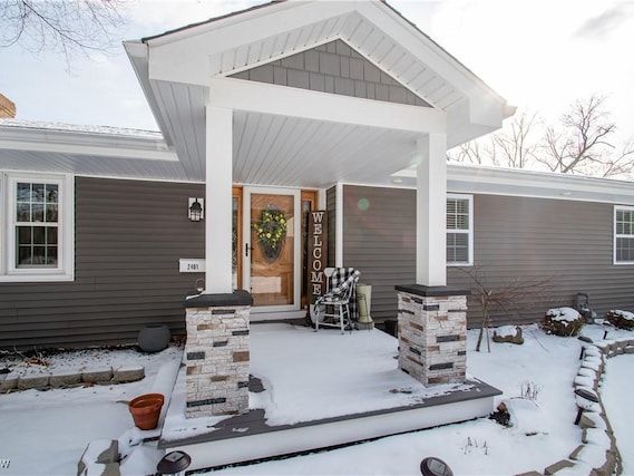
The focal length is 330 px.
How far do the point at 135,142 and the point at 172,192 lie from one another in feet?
4.21

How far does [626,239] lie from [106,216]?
10354 mm

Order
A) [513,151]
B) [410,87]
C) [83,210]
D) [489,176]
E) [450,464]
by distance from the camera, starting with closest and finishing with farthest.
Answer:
[450,464] < [410,87] < [83,210] < [489,176] < [513,151]

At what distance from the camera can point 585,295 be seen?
687 centimetres

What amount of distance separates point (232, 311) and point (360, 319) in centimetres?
317

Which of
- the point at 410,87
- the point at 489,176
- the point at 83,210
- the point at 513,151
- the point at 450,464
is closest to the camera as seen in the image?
the point at 450,464

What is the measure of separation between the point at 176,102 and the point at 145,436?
254cm

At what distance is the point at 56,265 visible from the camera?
15.1 ft

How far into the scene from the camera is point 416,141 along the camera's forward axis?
10.7ft

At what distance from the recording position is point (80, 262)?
182 inches

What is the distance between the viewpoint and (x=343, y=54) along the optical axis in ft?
9.04

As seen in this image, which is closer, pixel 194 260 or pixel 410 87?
pixel 410 87

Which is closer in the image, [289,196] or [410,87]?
[410,87]

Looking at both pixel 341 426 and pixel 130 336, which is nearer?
pixel 341 426

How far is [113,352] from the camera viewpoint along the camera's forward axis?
455 cm

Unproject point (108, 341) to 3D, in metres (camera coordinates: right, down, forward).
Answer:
(-3.07, 1.53, 4.75)

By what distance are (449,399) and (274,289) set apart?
3.65 m

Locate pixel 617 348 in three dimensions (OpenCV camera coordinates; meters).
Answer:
(4.43, 1.63, 5.07)

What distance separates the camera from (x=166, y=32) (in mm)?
2111

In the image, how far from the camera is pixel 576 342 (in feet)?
17.6

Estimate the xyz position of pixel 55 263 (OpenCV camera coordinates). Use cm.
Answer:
(-378, 37, 462)

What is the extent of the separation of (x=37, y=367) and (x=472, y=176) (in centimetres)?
664

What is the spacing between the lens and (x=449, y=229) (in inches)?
243
